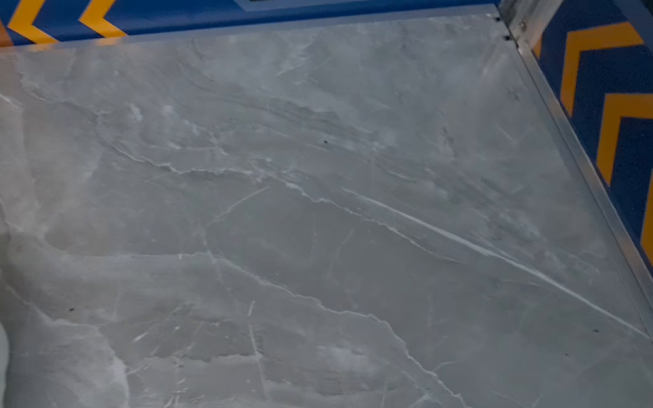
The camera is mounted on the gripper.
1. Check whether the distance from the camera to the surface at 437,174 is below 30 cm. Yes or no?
No
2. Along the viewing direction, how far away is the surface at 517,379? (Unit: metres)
I'd estimate 0.314 m.
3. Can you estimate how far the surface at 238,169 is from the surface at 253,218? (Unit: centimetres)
It's about 5.0 cm.
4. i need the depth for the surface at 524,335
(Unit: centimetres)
The camera is 33.1 cm from the surface at 524,335.
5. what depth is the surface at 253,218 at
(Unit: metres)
Its depth is about 0.351 m.
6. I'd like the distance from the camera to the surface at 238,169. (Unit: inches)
14.8 in or so.
